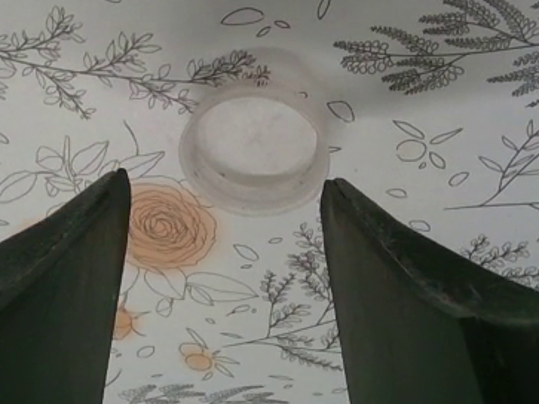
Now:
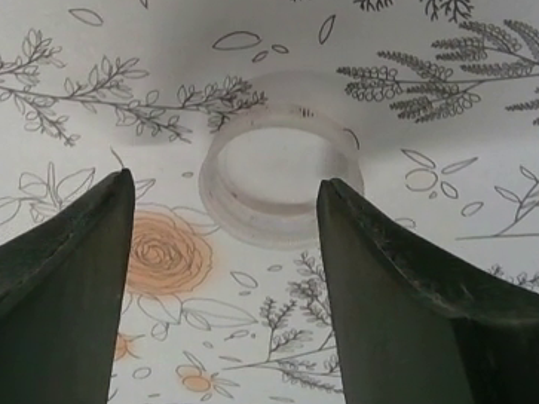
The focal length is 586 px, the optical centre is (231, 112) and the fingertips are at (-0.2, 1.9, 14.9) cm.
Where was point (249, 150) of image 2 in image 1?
[252, 123]
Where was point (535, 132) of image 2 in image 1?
[514, 103]
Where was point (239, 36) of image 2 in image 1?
[245, 12]
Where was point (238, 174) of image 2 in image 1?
[241, 147]
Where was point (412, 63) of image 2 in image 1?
[401, 37]
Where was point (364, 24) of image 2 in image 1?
[358, 0]
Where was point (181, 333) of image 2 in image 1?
[185, 309]
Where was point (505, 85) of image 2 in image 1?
[486, 58]
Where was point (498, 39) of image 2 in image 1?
[478, 14]
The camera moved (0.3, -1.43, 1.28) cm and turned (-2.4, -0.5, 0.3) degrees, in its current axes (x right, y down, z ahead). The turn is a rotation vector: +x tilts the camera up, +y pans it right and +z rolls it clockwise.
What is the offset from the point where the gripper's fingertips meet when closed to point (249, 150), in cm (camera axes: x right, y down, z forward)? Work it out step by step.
Match in image 1: (252, 123)
Lens distortion: small
Corrected for the turn = (252, 123) rotated by (2.4, 0.5, -0.3) degrees = (257, 98)
Shift in y = 98 - 150 = -52 px
Pixels from centre = 98 - 112 = -14 px
Depth = (focal length * move down - pixels from centre * move ahead) / shift = (586 * (-1.43) - (-14) * 1.28) / (-52) = (-837.98 - (-17.92)) / (-52) = -820.06 / (-52) = 15.8 cm
Right of the camera = (x - centre x) * depth / focal length = (249 - 231) * 15.8 / 586 = 0.5 cm
Down from the camera = (y - centre y) * depth / focal length = (150 - 112) * 15.8 / 586 = 1.0 cm
From the fingertips = (right, down, depth) - fingertips = (0.5, 1.0, 15.8) - (-0.2, 1.9, 14.9) = (0.7, -0.9, 0.9) cm
If I closed now, would that point be between the fingertips? maybe
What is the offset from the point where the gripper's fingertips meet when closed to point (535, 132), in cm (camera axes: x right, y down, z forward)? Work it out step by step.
Match in image 1: (514, 103)
Lens distortion: small
Corrected for the turn = (514, 103) rotated by (2.4, 0.5, -0.3) degrees = (521, 77)
Shift in y = 77 - 132 = -55 px
Pixels from centre = 77 - 112 = -35 px
Depth = (focal length * move down - pixels from centre * move ahead) / shift = (586 * (-1.43) - (-35) * 1.28) / (-55) = (-837.98 - (-44.8)) / (-55) = -793.18 / (-55) = 14.4 cm
Right of the camera = (x - centre x) * depth / focal length = (535 - 231) * 14.4 / 586 = 7.5 cm
Down from the camera = (y - centre y) * depth / focal length = (132 - 112) * 14.4 / 586 = 0.5 cm
From the fingertips = (right, down, depth) - fingertips = (7.5, 0.5, 14.4) - (-0.2, 1.9, 14.9) = (7.7, -1.4, -0.5) cm
If I closed now, would that point be between the fingertips? no
